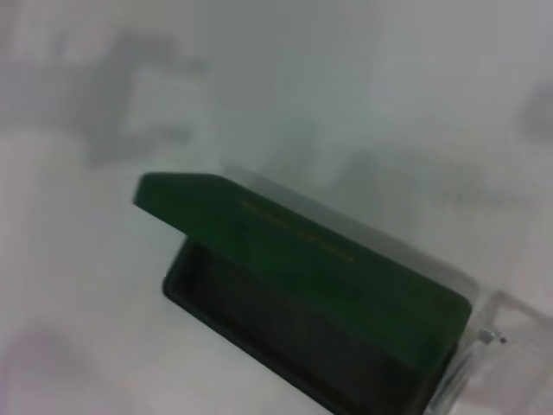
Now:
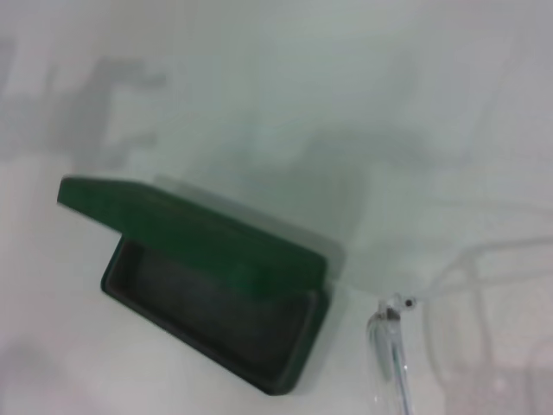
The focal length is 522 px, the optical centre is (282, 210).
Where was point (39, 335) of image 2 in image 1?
[79, 329]
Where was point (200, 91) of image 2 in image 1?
[288, 68]
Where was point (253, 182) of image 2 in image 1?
[354, 190]
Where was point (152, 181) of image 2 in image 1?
[223, 170]
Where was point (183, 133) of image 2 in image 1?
[264, 118]
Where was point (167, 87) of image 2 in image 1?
[243, 57]
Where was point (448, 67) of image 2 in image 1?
out of view
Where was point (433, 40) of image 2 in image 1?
out of view
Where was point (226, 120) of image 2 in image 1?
[321, 109]
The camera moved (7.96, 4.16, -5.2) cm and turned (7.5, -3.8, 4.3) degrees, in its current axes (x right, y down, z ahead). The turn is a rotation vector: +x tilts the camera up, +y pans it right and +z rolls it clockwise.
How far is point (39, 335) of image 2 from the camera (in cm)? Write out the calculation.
In image 1: (79, 329)
Lens distortion: small
With the camera's turn undone = (79, 329) rotated by (-7.5, 3.8, -4.3) degrees = (123, 414)
Disparity in x = 123 − 39 = 84 px
Pixels from centre = 123 − 282 = -159 px
Depth = (focal length × move right − pixels from centre × move ahead) ÷ disparity = (522 × 7.96 − (-159) × (-5.2)) ÷ 84 = (4155.12 − 826.8) ÷ 84 = 3328.32 ÷ 84 = 39.6 cm
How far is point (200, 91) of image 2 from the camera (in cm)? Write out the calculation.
In image 1: (288, 68)
Lens distortion: small
With the camera's turn undone = (288, 68) rotated by (-7.5, 3.8, -4.3) degrees = (314, 138)
Disparity in x = 314 − 200 = 114 px
Pixels from centre = 314 − 282 = 32 px
Depth = (focal length × move right − pixels from centre × move ahead) ÷ disparity = (522 × 7.96 − 32 × (-5.2)) ÷ 114 = (4155.12 − (-166.4)) ÷ 114 = 4321.52 ÷ 114 = 37.9 cm
